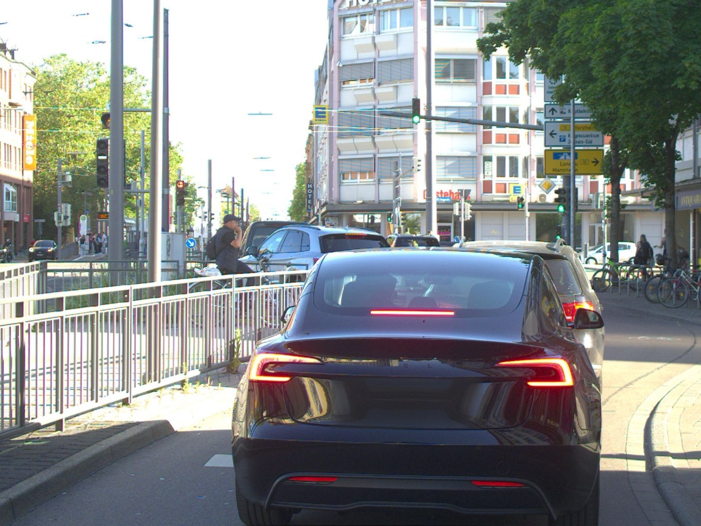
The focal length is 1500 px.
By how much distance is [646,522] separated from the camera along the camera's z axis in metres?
8.20

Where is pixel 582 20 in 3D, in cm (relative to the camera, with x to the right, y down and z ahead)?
(525, -545, 3398)

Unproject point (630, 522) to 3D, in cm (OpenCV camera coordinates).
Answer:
(153, 141, 820)

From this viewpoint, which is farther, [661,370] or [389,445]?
[661,370]

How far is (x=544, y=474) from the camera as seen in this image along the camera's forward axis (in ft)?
22.2

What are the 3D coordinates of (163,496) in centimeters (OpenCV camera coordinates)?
(-109, 135, 874)

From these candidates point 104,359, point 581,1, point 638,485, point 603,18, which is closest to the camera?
point 638,485

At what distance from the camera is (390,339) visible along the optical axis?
6.92 m

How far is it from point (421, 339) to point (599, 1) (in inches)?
1156

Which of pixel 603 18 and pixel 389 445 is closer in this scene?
pixel 389 445

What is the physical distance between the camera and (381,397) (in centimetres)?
688

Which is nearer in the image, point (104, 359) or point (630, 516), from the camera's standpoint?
point (630, 516)

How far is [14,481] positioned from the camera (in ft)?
28.0

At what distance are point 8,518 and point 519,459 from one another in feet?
8.65

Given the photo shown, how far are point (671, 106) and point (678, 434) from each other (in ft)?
74.4

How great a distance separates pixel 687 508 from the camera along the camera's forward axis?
8490mm

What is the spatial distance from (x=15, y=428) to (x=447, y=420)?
4.23 meters

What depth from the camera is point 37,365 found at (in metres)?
9.74

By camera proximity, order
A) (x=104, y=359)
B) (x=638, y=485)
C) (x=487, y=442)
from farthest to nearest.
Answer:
(x=104, y=359) > (x=638, y=485) > (x=487, y=442)

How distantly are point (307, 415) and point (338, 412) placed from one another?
0.16 meters

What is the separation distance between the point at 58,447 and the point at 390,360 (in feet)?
11.7

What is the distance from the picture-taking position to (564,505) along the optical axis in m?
6.88

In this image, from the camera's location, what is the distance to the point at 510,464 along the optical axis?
6840 millimetres
